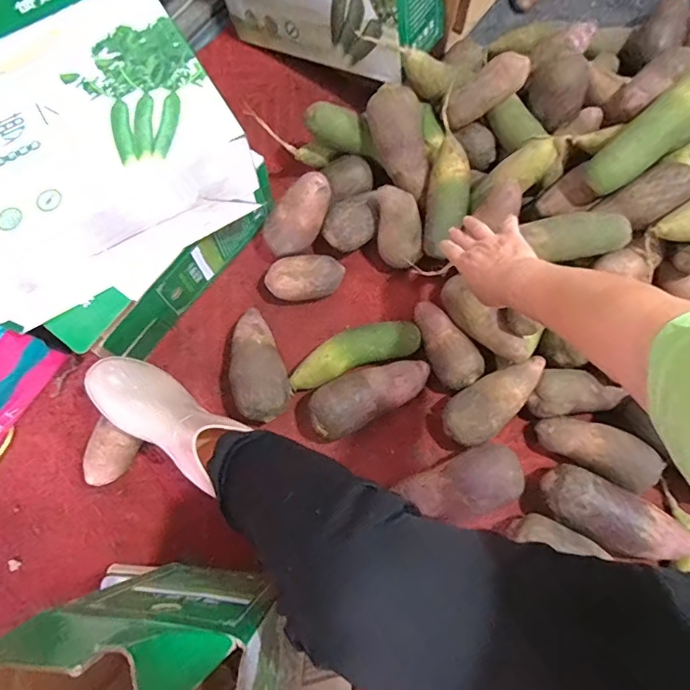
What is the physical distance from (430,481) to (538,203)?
42.1cm

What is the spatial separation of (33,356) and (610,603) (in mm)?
717

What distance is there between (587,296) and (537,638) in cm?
27.2

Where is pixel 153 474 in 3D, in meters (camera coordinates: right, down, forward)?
(-0.272, 0.183, 0.687)

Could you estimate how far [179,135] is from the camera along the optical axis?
0.51 m

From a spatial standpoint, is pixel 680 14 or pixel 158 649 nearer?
pixel 158 649

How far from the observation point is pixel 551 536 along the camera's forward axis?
1.970ft

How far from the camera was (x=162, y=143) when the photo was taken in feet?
1.67

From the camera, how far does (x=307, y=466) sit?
1.485ft

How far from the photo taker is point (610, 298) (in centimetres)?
35.5

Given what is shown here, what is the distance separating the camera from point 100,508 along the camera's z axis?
26.55 inches

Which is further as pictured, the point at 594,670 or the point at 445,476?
the point at 445,476

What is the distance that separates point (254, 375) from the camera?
65.7 centimetres

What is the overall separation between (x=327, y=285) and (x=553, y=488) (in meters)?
0.42

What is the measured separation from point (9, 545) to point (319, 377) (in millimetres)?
483

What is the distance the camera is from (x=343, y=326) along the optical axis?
30.03 inches

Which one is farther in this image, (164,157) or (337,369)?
(337,369)

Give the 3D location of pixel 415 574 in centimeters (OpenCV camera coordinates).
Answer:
(4.6, 14.9, 31.4)

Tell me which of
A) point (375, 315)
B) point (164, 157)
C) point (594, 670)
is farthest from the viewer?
point (375, 315)

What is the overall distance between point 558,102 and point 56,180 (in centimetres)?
68.5

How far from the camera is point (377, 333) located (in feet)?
2.27

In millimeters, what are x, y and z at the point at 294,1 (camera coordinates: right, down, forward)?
(-79, -537, 756)

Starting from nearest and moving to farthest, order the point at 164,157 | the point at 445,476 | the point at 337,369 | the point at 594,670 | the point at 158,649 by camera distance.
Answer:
the point at 158,649
the point at 594,670
the point at 164,157
the point at 445,476
the point at 337,369
